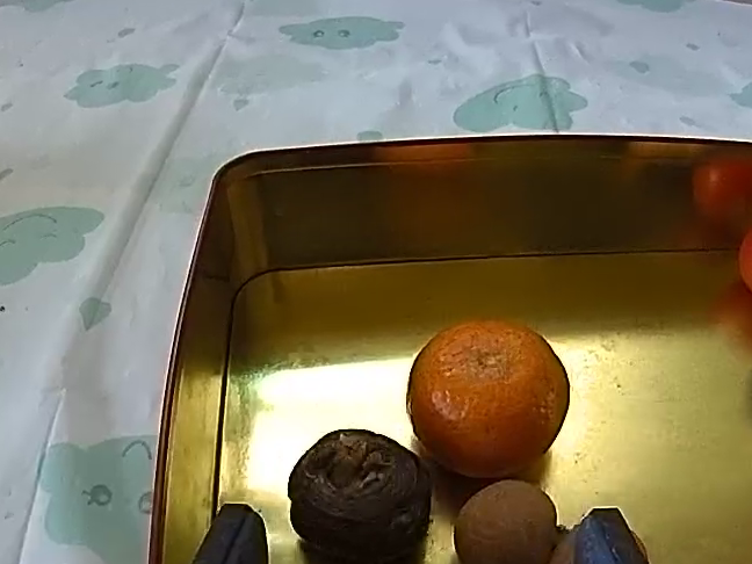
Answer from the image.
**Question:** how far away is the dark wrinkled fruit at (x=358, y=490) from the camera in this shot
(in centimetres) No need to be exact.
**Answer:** Around 16 cm

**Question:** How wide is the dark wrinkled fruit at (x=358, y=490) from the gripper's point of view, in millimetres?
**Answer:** Around 34 mm

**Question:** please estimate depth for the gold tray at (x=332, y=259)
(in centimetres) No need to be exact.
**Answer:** Around 23 cm

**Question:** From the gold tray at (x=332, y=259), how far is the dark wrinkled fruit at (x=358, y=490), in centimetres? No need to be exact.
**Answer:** Around 10 cm

